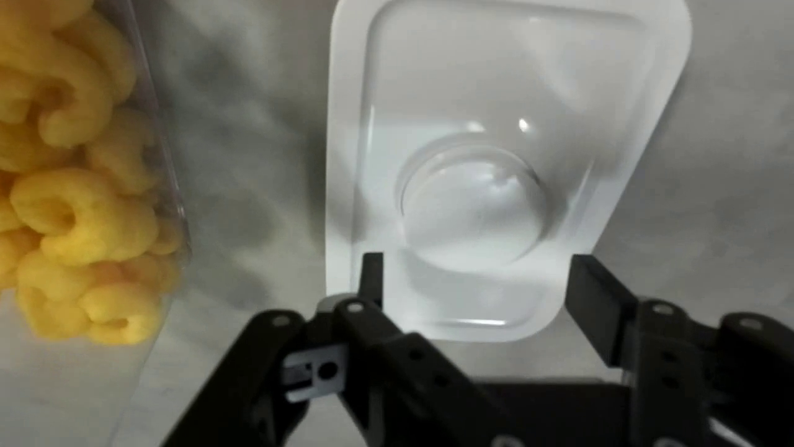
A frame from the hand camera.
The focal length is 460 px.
9.1cm of clearance, enough for the round button?
(A) No (B) Yes
B

How far off is the round button at 472,203 from the container at 67,379?
(A) 16cm (B) 31cm
B

